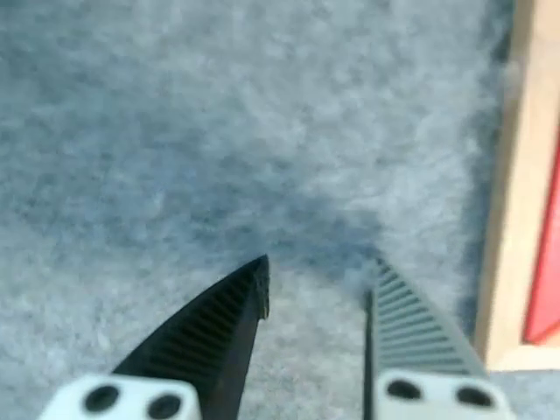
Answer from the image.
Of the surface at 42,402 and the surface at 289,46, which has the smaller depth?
surface at 289,46
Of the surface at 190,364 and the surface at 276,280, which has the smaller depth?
surface at 190,364
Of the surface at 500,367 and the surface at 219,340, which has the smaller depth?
surface at 219,340
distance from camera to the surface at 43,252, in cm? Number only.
12.4
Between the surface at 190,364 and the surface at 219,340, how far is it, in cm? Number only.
1.0
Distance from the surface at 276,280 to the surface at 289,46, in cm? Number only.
6.8
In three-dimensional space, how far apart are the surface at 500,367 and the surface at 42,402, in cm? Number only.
16.2
